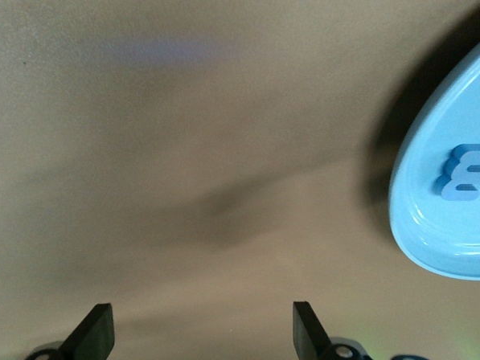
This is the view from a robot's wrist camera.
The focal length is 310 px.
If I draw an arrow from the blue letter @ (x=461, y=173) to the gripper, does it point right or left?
left

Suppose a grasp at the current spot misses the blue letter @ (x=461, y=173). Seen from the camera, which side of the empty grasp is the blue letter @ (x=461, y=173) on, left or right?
right

